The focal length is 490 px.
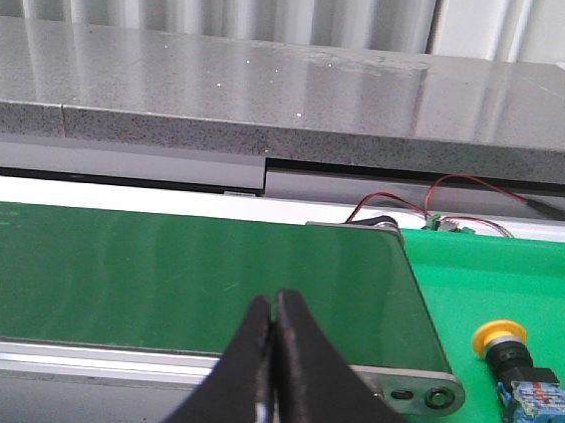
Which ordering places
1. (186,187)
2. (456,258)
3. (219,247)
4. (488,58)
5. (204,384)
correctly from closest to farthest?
(204,384), (219,247), (456,258), (186,187), (488,58)

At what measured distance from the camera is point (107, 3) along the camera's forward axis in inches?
39.72

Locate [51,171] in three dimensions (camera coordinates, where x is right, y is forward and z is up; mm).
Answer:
(-269, 568, 47)

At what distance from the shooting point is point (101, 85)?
606 millimetres

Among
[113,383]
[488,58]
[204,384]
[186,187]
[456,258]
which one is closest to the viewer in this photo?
[204,384]

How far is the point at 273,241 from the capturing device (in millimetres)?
364

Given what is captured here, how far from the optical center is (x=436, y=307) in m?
0.415

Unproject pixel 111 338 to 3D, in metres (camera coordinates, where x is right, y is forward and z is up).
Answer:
(-0.093, 0.266, -0.069)

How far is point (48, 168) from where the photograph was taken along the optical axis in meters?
0.565

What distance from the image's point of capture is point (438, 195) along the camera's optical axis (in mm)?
561

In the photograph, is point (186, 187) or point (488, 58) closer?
point (186, 187)

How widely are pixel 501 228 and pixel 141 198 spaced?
0.390m

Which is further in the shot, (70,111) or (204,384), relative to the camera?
(70,111)

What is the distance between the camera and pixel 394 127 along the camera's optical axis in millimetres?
550

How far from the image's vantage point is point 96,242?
1.127 feet

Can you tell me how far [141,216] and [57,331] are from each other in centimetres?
12.9

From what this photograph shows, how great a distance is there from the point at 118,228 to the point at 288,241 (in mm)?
127

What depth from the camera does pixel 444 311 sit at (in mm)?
410

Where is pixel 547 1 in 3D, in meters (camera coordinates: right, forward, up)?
(0.520, 0.960, 0.413)

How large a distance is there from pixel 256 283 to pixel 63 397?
12.6 centimetres

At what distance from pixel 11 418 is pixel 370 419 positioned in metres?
0.286

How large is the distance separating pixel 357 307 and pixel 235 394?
0.789 feet

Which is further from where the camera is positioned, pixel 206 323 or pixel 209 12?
pixel 209 12
